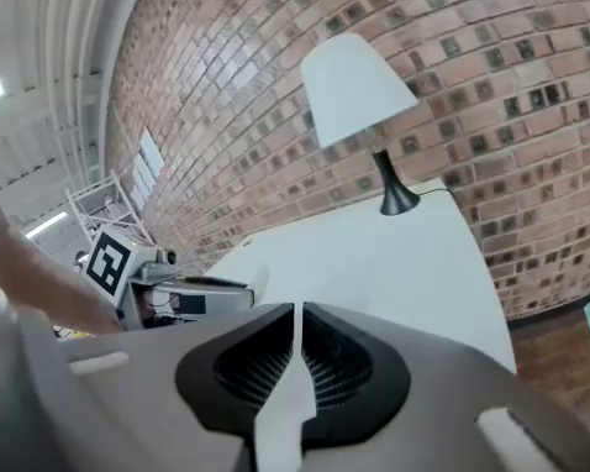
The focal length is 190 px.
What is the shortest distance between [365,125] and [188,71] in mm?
814

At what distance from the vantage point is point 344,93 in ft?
0.814

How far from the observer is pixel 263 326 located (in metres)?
0.084

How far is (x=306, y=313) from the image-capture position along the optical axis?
0.104 meters

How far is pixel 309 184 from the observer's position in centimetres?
60.1

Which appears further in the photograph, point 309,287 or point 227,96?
point 227,96

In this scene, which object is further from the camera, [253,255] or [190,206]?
[190,206]

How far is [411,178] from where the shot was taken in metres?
0.437

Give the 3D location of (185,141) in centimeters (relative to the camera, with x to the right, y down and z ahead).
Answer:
(-54.5, -45.3, 77.1)

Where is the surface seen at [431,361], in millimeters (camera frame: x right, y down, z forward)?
(47, 45, 51)

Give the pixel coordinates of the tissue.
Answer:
(258, 278)

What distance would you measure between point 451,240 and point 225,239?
3.431ft

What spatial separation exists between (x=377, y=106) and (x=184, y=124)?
2.872 ft

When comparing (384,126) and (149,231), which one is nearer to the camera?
(384,126)

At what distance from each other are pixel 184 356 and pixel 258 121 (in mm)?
657

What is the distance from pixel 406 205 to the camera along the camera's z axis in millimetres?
359

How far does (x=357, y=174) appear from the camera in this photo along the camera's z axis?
0.506 m

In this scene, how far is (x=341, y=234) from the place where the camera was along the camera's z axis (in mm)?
437
